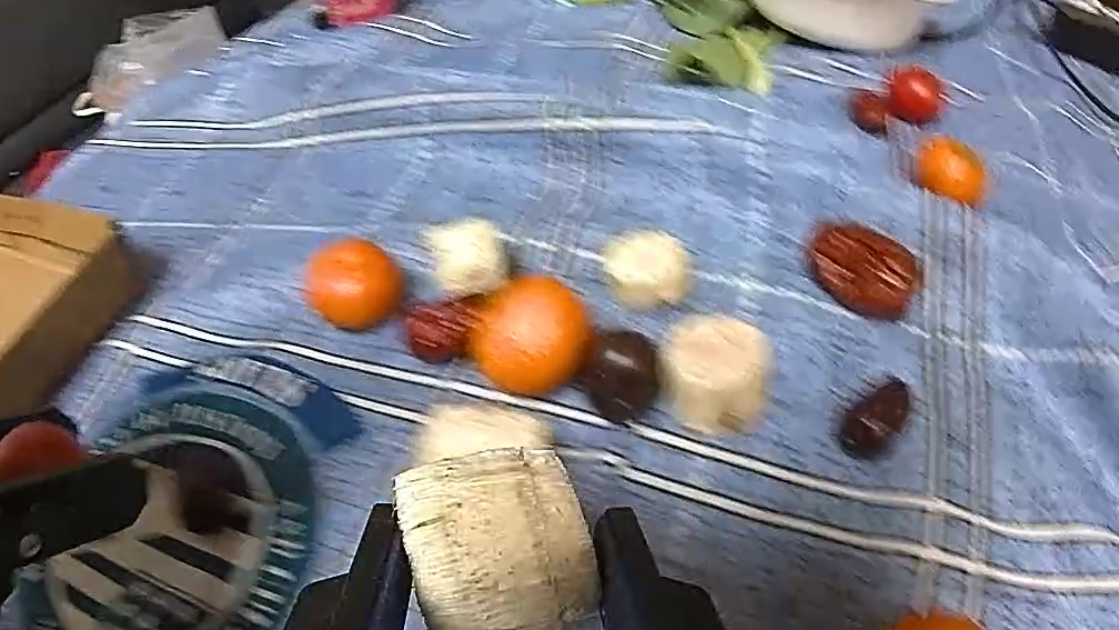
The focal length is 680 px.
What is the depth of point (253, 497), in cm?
19.9
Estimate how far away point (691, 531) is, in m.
0.170
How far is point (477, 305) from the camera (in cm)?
21.8
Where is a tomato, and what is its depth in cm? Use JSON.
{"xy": [34, 450], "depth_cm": 14.0}
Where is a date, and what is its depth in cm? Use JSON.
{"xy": [867, 269], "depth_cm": 19.7}
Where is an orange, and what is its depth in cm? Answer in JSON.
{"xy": [527, 345], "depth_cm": 19.0}
